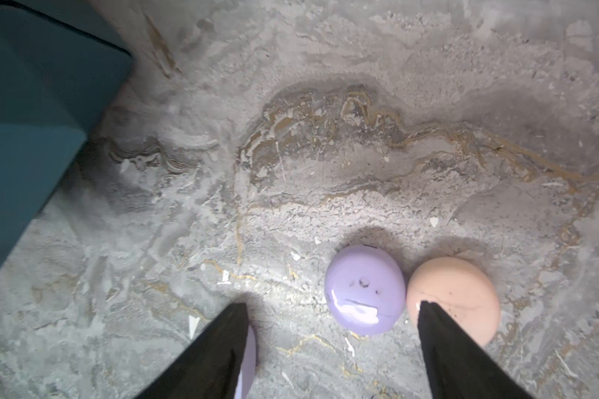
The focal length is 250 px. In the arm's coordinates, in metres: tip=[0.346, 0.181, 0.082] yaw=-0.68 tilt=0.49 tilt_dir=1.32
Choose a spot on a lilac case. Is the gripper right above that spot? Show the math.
Lilac case: at (365, 289)
Spot straight below the gripper: (355, 264)
Offset right in the picture: about 0.006 m
Offset up in the picture: about -0.013 m
Picture right, in the arm's axes = (cos(yaw), sin(yaw)) = (cos(-0.68), sin(-0.68)) = (0.778, -0.629)
Picture up, in the arm's axes = (-sin(yaw), cos(yaw)) = (0.629, 0.778)
Move = offset right * picture right + offset up * picture up = 0.006 * (0.778, -0.629) + (-0.013) * (0.629, 0.778) = (-0.004, -0.014) m
Target = tip + move = (0.346, 0.181) + (-0.004, -0.014) = (0.342, 0.167) m
Length of the move = sqrt((-0.004)^2 + (-0.014)^2) = 0.015 m
Lined up (within 0.02 m)? 0.015 < 0.02, so yes
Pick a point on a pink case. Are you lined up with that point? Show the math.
Pink case: at (466, 293)
Spot straight below the gripper: (355, 264)
Offset right in the picture: about 0.061 m
Offset up in the picture: about -0.010 m
Picture right, in the arm's axes = (cos(yaw), sin(yaw)) = (cos(-0.68), sin(-0.68)) = (0.778, -0.629)
Picture up, in the arm's axes = (-sin(yaw), cos(yaw)) = (0.629, 0.778)
Move = offset right * picture right + offset up * picture up = 0.061 * (0.778, -0.629) + (-0.010) * (0.629, 0.778) = (0.041, -0.046) m
Target = tip + move = (0.346, 0.181) + (0.041, -0.046) = (0.387, 0.135) m
Length of the move = sqrt(0.041^2 + (-0.046)^2) = 0.062 m
Lined up (within 0.02 m)? 0.062 >= 0.02, so no
